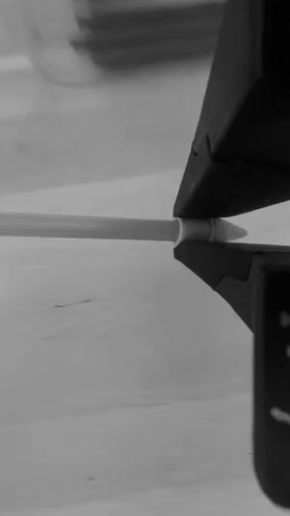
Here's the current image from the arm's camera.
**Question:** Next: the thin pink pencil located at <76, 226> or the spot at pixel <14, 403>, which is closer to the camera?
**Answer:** thin pink pencil located at <76, 226>

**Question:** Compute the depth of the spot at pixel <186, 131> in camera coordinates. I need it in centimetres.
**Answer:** 19.6

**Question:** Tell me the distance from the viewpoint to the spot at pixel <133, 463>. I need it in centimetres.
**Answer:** 17.7

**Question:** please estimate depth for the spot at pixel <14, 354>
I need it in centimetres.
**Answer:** 18.5

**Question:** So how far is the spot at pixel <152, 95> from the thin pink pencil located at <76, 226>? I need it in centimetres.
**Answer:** 14.7

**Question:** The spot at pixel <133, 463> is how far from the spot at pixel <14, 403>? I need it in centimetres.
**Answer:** 7.9

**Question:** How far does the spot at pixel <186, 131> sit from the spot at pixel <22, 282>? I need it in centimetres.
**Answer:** 13.9

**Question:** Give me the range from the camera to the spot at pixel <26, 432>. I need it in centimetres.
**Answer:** 18.0

